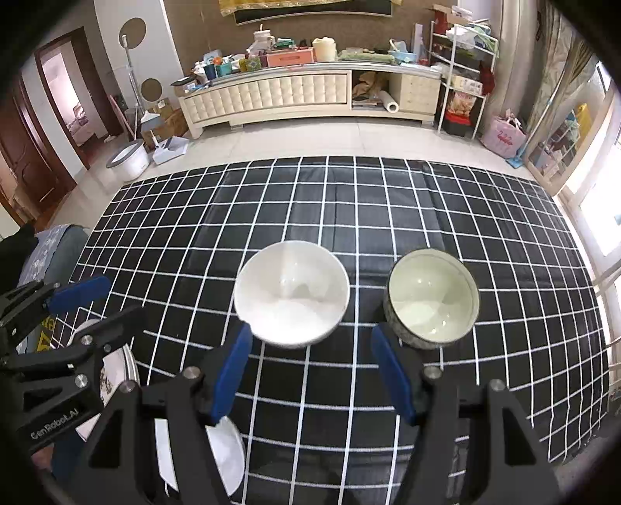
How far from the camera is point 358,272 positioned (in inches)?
11.33

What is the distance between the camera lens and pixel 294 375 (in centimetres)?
23.0

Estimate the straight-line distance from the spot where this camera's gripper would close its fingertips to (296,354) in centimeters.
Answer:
12.8

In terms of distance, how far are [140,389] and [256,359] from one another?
190 mm

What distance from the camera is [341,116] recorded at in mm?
1373

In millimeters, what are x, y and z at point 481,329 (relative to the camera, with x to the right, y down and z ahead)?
(210, 81, 230)

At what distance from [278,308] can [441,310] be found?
0.191 metres

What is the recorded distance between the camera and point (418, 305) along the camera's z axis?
0.821 feet

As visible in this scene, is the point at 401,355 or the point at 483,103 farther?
the point at 483,103

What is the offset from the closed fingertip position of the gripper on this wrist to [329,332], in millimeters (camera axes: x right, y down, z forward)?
(15, 23, 72)

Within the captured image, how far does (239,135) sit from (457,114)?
1462 millimetres

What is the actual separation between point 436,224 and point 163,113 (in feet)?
6.296

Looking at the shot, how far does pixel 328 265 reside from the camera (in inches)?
9.50

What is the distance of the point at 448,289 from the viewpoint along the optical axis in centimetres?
24.0

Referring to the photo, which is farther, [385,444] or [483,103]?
[483,103]

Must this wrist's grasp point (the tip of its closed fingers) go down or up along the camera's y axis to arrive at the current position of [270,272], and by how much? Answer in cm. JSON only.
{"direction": "up", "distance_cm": 2.7}

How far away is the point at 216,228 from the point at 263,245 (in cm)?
9.2

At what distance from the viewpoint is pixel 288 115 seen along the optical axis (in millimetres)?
1313

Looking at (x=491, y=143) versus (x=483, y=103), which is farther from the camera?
(x=491, y=143)

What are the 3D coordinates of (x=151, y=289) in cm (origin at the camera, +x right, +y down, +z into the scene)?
(-24.0, 3.8, 29.7)

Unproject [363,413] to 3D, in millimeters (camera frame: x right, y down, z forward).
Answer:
(52, 151, 202)

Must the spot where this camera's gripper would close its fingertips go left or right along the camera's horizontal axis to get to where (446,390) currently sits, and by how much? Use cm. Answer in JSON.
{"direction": "right", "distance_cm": 4.3}

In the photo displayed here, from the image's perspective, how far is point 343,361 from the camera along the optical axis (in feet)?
0.767

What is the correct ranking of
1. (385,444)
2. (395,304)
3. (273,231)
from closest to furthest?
(385,444) < (395,304) < (273,231)

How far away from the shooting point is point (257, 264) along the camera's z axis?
0.243 meters

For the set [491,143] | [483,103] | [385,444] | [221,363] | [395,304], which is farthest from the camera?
[491,143]

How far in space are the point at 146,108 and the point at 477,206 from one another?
6.126 ft
